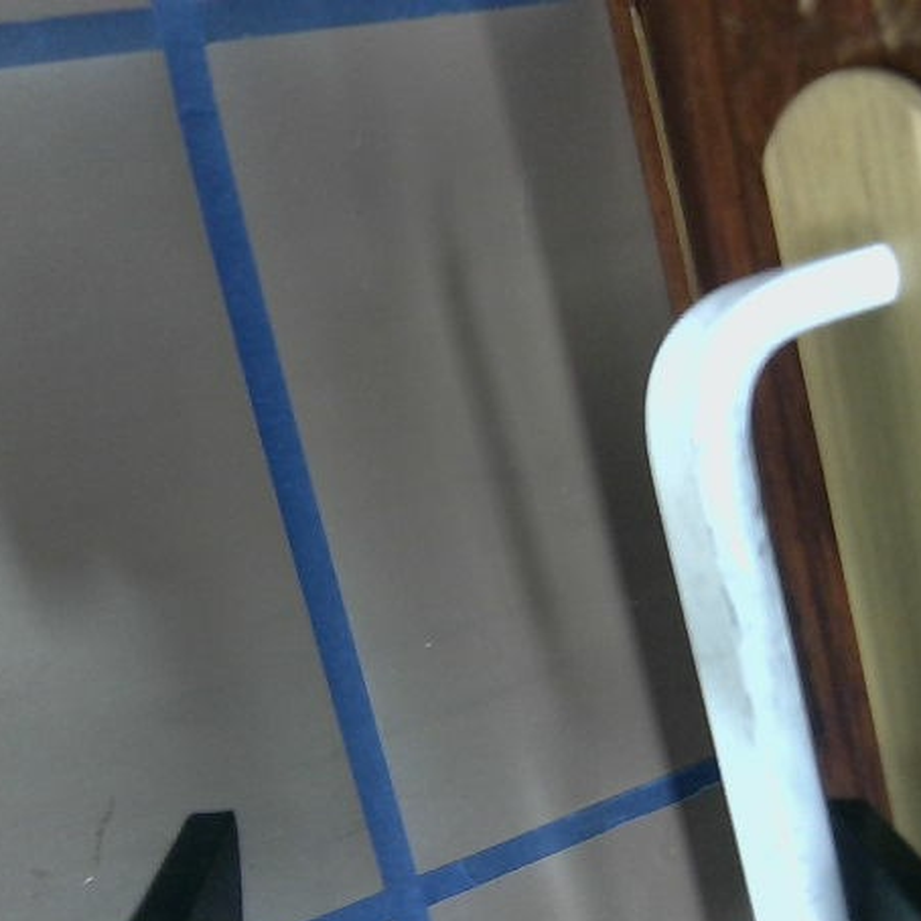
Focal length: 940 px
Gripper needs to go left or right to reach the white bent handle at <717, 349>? Right
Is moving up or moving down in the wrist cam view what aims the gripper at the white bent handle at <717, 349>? Up
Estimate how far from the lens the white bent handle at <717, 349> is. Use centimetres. 13.3 centimeters
